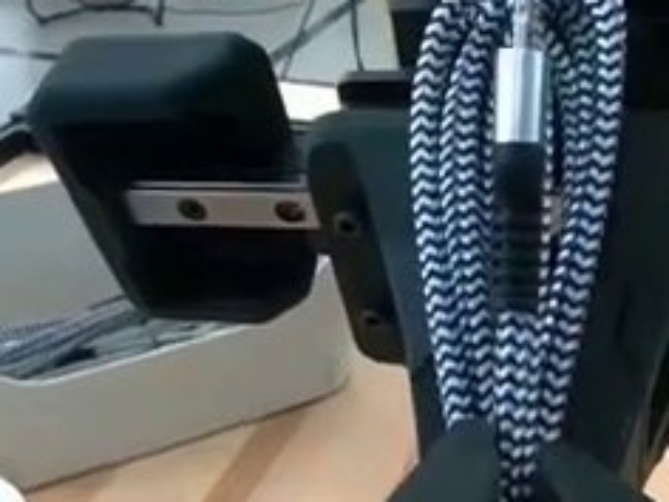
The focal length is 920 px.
- Distance of point (x=520, y=355) from the lens?
A: 112 millimetres
B: 30 millimetres
C: 58 millimetres
- A
- Depth of point (x=647, y=455) from the viewer?
A: 63 millimetres
B: 597 millimetres
C: 134 millimetres
D: 283 millimetres
- C
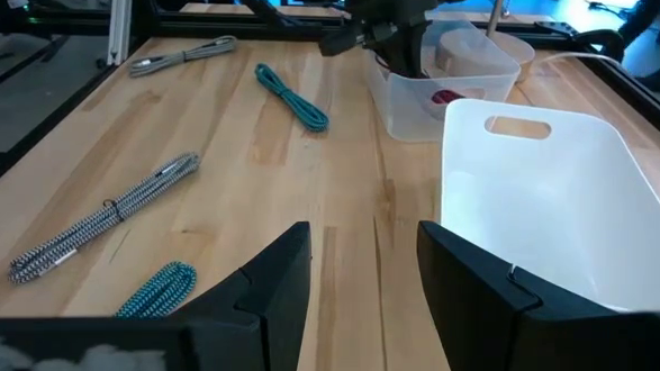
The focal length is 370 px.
- Distance of point (x=553, y=268) from the lens?
A: 1306 millimetres
B: 613 millimetres
C: 288 millimetres
- C
- Depth of point (x=163, y=35) from the viewer?
A: 626 millimetres
B: 417 millimetres
- A
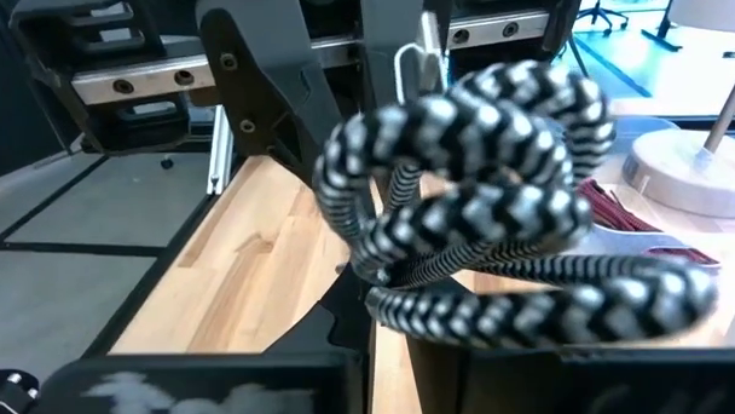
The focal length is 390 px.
- Distance of point (x=727, y=176) from the lens?
A: 196 millimetres
B: 398 millimetres
- B
- Depth of point (x=143, y=102) from the viewer?
A: 69 millimetres
B: 143 millimetres
C: 34 millimetres
D: 16 millimetres
- B
